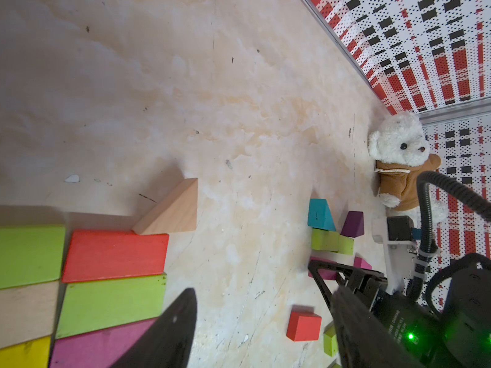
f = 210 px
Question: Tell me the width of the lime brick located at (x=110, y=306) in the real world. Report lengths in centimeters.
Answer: ~3.0cm

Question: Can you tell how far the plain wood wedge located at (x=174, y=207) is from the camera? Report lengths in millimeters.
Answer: ~158mm

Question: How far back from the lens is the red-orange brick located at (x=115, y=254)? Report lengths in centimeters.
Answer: ~14.4cm

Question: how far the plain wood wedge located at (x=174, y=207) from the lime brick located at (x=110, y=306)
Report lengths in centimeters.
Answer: ~7.3cm

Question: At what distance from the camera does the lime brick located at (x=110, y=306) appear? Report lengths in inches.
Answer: ~5.5in

